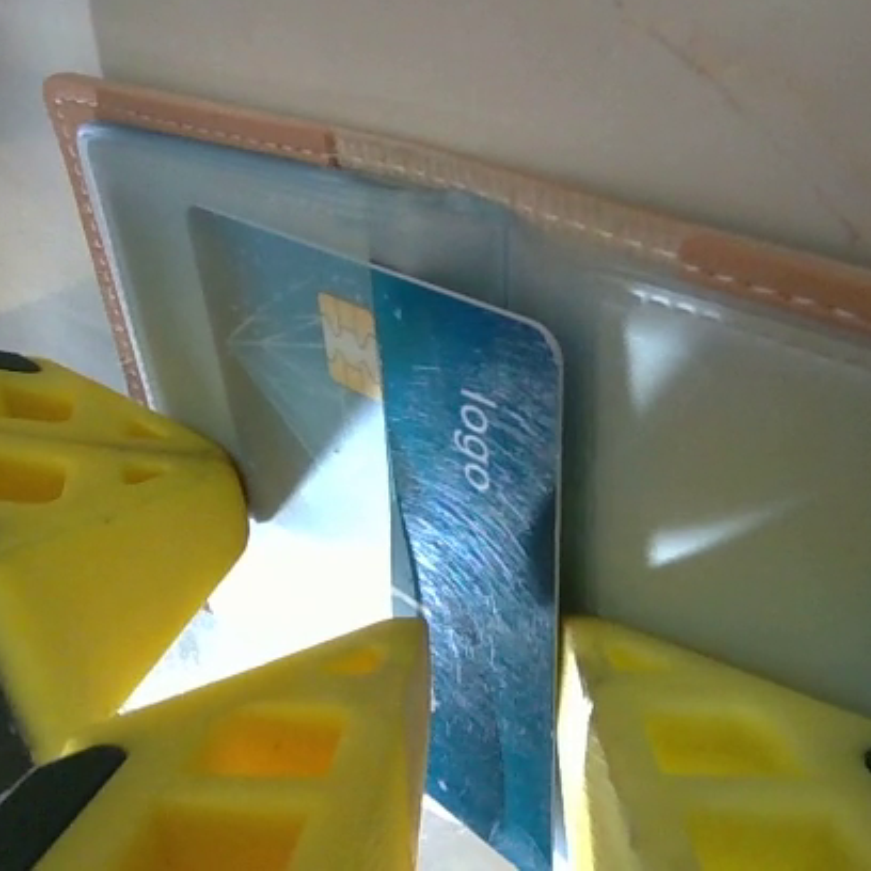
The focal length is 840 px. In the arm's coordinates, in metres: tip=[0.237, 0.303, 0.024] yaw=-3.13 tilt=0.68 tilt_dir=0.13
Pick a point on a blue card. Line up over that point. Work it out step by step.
Blue card: pixel (472, 466)
Spot straight below the gripper: (501, 651)
Error right in the image ≈ -0.005 m
Error up in the image ≈ 0.023 m
Image right, in the arm's axes = (cos(yaw), sin(yaw)) = (cos(-3.13), sin(-3.13)) = (-1.000, -0.012)
Image up, in the arm's axes = (-sin(yaw), cos(yaw)) = (0.012, -1.000)
Move = error right · image right + error up · image up = -0.005 · (-1.000, -0.012) + 0.023 · (0.012, -1.000) = (0.005, -0.023) m
Goal = tip + move = (0.237, 0.303) + (0.005, -0.023) = (0.242, 0.280) m
Distance to move = √(0.005² + (-0.023)²) = 0.024 m
Lined up before the move (within 0.02 m)? 0.024 ≥ 0.02, so no
